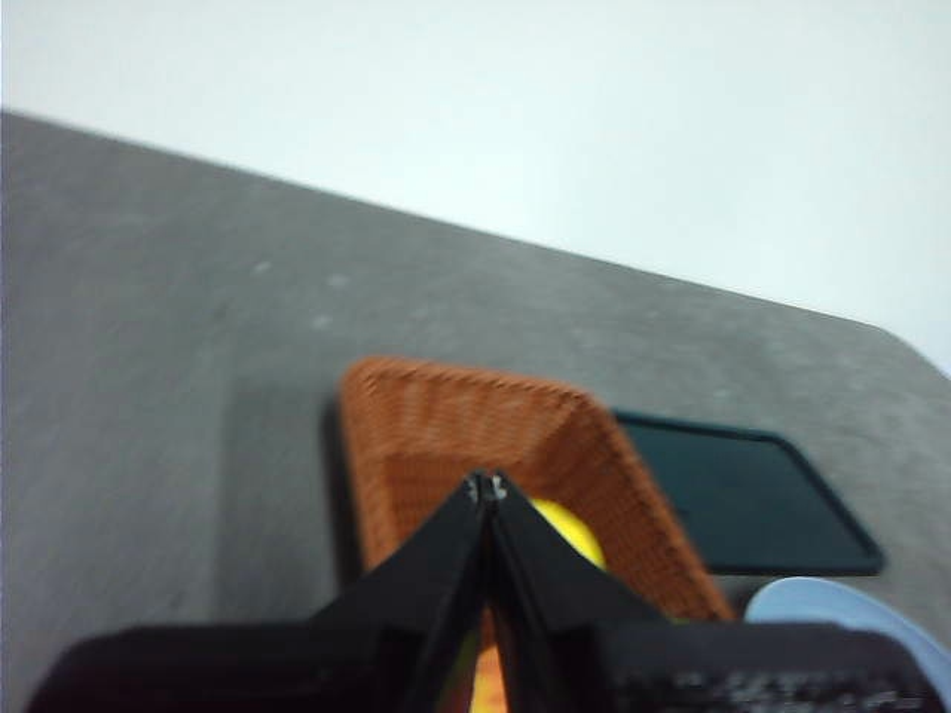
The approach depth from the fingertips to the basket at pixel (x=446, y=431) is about 29.8 cm.
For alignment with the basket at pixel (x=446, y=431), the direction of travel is left.
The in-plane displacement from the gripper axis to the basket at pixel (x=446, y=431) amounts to 2.8 cm left and 13.7 cm down.
